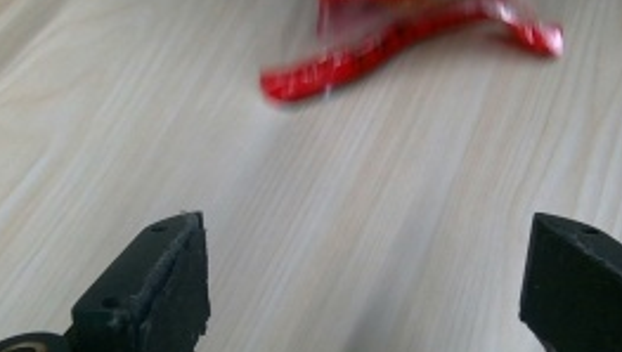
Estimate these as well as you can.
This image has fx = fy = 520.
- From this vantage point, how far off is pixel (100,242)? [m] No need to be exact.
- Roughly 0.15 m
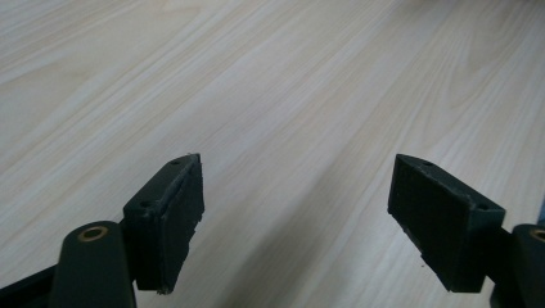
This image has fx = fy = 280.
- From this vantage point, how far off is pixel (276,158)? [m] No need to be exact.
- Roughly 0.15 m
